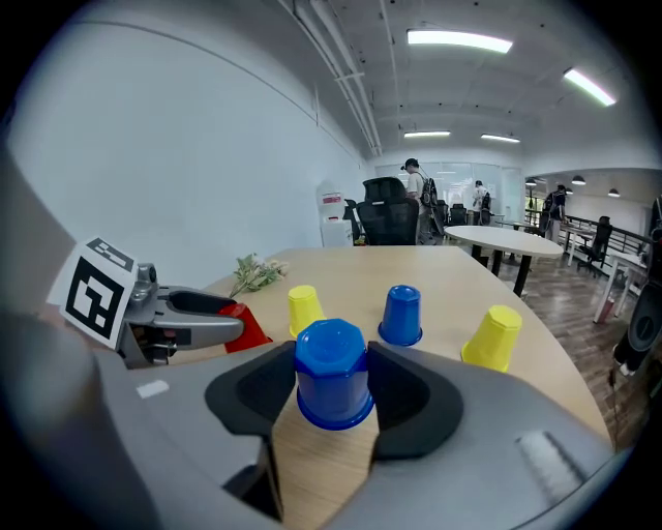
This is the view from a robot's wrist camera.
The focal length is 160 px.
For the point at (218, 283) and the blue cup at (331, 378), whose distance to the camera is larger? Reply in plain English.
I'd go with the point at (218, 283).
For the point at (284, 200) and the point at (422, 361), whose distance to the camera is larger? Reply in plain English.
I'd go with the point at (284, 200).
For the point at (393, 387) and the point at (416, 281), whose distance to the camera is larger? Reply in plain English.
I'd go with the point at (416, 281).
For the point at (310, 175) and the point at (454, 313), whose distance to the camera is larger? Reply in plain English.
I'd go with the point at (310, 175).
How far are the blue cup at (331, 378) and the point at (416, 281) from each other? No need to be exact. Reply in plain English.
Estimated: 16 in.
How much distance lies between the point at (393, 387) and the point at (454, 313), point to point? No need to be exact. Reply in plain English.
It's about 11 in.
